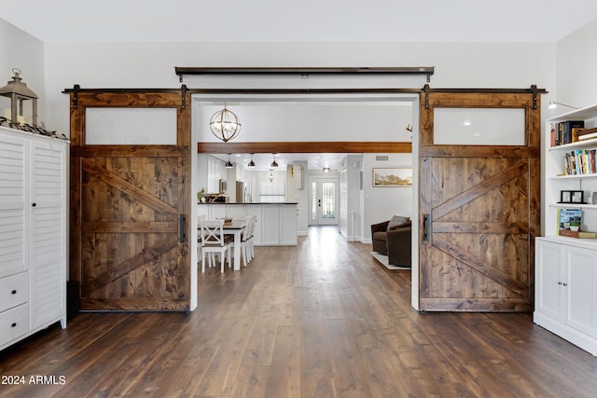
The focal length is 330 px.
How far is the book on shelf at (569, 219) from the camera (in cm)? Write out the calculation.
Edge pixels: (558, 208), (558, 234)
Physical size ≈ 25.0 cm
Size in the image = 234 - 208 = 26 px
Distance = focal length · physical size / size in the image = 330 · 25.0 / 26 = 317.3 cm
